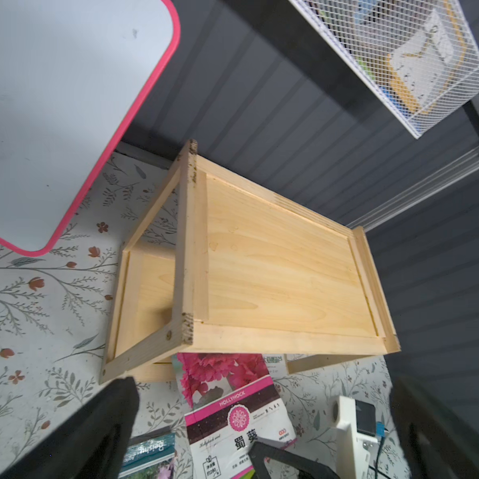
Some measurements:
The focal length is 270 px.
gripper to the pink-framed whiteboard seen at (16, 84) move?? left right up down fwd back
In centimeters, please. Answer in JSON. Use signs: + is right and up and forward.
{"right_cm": -21, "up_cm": 9, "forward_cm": 20}
